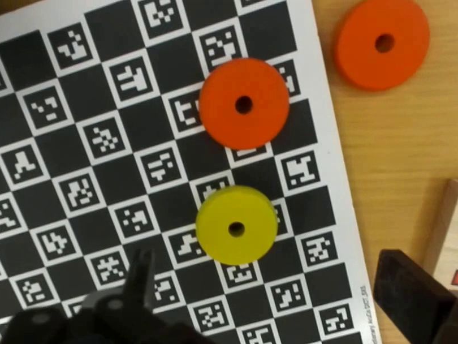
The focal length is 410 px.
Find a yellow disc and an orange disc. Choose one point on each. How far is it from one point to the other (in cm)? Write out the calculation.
Yellow disc: at (235, 216), depth ≈ 18.5 cm
Orange disc: at (245, 94), depth ≈ 16.9 cm
Offset in the image plane ≈ 5.0 cm
Depth offset = 18.5 - 16.9 = 1.6 cm
Total distance = √(offset in the image plane² + depth offset²) = √(5.0² + 1.6²) = 5.2 cm
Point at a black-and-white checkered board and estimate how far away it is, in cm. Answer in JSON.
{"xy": [57, 164], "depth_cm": 18.9}
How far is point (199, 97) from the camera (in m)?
0.17
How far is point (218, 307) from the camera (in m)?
0.21
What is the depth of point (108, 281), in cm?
20.6
